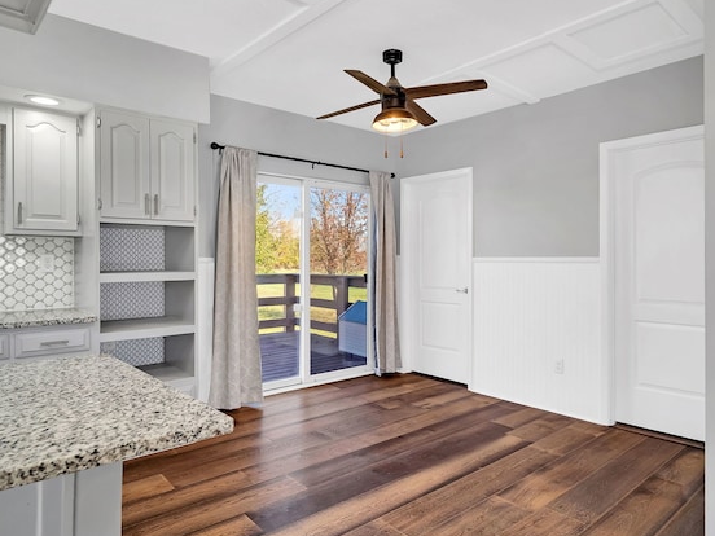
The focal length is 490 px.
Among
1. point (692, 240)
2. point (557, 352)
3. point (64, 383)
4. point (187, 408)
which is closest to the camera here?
point (187, 408)

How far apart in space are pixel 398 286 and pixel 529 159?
1943 mm

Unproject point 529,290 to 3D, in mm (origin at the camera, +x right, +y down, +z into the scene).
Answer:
(1483, 196, 4219)

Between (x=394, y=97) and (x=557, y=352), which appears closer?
(x=394, y=97)

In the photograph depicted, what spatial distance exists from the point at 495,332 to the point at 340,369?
1.64 meters

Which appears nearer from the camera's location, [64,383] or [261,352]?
[64,383]

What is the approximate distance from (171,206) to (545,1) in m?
2.65

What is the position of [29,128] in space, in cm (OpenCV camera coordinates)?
(-204, -86, 311)

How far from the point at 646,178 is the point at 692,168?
0.98 ft

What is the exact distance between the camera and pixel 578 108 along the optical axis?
3911mm

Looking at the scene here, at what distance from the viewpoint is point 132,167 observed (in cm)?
330

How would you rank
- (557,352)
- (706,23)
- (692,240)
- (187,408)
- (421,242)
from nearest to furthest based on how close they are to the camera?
(187,408) < (706,23) < (692,240) < (557,352) < (421,242)

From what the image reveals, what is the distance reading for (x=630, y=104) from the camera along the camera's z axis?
362 centimetres

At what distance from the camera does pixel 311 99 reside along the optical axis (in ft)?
13.9

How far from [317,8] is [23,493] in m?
2.59

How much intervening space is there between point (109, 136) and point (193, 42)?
82cm

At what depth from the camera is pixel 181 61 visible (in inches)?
135

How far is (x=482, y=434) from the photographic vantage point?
3.53 metres

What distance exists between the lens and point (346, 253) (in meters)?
5.13

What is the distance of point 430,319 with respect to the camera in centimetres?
524

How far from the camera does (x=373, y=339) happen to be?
5287mm

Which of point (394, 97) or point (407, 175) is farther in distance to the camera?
point (407, 175)

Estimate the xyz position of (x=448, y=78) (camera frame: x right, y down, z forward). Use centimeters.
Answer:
(69, -143, 371)
